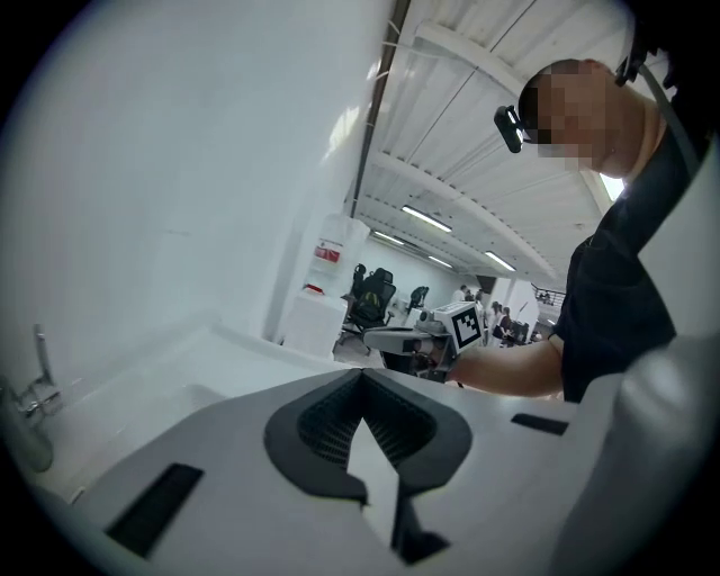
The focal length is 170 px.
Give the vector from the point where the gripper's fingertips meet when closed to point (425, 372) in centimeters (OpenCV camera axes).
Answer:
(11.3, 10.1, 17.1)

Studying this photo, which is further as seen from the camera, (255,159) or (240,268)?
(240,268)

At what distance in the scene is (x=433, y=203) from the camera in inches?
127.28

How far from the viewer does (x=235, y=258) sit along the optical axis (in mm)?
477

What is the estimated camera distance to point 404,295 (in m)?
5.390

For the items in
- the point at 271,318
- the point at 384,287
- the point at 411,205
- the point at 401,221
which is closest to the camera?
the point at 271,318

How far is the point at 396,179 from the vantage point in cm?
290.2

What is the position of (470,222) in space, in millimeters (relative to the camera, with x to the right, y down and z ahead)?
(2511, -1522, 3282)

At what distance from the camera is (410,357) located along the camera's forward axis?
0.930 ft

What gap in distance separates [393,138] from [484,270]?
16.265ft

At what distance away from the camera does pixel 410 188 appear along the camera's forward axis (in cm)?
303.8

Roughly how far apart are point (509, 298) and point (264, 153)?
6.051m

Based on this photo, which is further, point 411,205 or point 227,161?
point 411,205

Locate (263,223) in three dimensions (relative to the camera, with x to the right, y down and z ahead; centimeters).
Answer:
(-37.1, -25.5, 57.7)

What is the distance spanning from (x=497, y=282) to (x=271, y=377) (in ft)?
20.020

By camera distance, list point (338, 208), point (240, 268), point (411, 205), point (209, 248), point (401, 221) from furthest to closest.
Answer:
point (401, 221) > point (411, 205) > point (338, 208) > point (240, 268) > point (209, 248)

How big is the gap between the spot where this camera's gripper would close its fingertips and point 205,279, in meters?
0.498

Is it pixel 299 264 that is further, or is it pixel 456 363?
pixel 299 264

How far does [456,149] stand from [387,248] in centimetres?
357.1

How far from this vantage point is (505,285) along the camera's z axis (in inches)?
168.01

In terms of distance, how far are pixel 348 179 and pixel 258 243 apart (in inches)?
80.52

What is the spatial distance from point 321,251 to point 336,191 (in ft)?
4.146

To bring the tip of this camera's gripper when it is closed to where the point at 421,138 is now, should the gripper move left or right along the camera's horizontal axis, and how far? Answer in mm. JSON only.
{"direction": "right", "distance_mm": 785}

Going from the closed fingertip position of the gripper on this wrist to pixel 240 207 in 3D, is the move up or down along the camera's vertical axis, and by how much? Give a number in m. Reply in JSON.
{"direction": "up", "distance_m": 0.292}

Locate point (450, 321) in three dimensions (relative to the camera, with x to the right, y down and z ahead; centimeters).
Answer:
(15.4, 5.4, 26.4)

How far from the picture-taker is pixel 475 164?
1690 mm

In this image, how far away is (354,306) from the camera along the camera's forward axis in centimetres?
246.7
